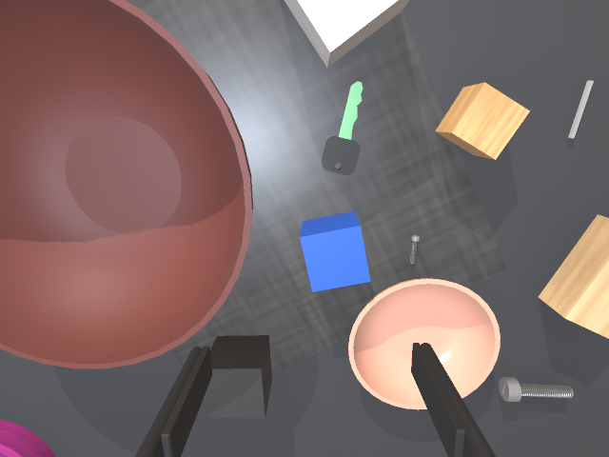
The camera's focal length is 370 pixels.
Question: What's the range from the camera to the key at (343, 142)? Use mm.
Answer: Approximately 210 mm.

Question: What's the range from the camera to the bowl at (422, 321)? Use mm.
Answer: Approximately 240 mm.

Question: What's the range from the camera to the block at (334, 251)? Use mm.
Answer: Approximately 198 mm.

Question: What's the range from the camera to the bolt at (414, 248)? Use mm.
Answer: Approximately 227 mm.

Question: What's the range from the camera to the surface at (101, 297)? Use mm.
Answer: Approximately 219 mm.

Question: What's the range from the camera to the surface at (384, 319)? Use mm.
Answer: Approximately 240 mm.

